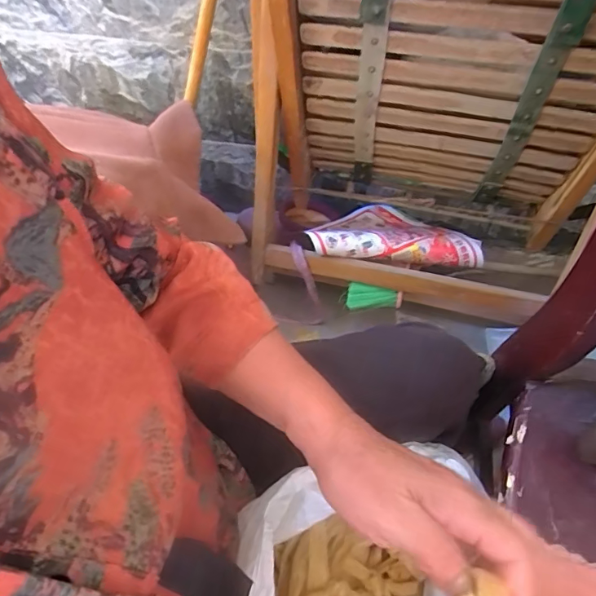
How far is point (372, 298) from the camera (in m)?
0.82
